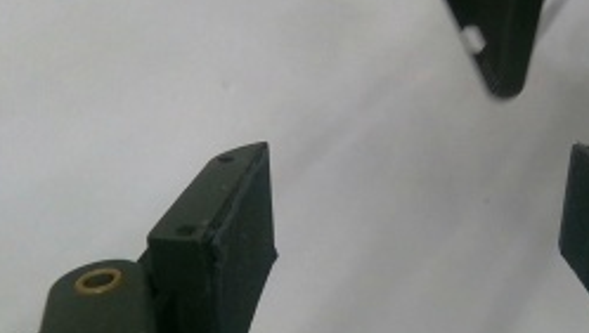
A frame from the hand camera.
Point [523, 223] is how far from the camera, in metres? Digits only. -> 0.249
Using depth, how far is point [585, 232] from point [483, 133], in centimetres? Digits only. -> 18.9
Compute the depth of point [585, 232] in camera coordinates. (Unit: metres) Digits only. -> 0.091
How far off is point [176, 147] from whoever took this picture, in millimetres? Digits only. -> 232
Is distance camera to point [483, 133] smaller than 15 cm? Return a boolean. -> false
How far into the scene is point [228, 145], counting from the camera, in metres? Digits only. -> 0.237
